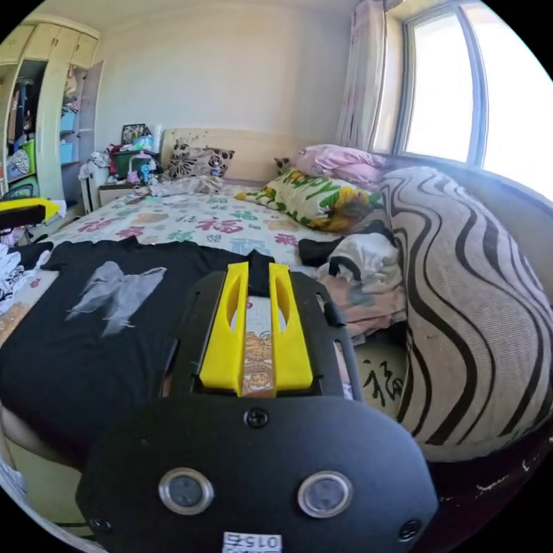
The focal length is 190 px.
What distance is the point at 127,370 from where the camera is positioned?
0.793 feet

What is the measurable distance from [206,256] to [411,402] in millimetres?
621

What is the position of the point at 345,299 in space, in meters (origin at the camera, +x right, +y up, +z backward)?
(0.153, -0.051, -0.412)

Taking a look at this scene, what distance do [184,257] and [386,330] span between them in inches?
23.11

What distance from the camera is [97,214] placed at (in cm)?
79.1

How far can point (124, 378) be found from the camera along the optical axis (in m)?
0.229

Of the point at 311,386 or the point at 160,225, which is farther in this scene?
the point at 160,225

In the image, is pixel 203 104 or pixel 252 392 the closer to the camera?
pixel 252 392

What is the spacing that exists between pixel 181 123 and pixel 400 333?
97.99 inches

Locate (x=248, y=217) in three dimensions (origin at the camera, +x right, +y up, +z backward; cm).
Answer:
(-14.6, 31.2, -98.4)

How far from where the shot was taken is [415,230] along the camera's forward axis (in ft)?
1.289

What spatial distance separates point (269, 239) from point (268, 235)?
0.141 ft

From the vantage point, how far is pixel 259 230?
0.842m

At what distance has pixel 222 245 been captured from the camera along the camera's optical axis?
660mm

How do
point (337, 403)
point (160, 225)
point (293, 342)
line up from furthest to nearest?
1. point (160, 225)
2. point (293, 342)
3. point (337, 403)

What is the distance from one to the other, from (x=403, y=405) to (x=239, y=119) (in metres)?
2.389

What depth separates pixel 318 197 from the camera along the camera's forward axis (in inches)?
36.19

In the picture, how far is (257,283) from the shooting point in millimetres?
497

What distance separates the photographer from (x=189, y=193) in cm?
130.8

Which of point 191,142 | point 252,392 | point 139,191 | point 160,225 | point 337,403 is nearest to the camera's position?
point 337,403

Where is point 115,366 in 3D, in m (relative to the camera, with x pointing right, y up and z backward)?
(-0.275, -0.160, -0.239)

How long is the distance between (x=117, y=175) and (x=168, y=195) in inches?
40.13

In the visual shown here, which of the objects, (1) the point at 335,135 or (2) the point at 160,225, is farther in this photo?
(1) the point at 335,135
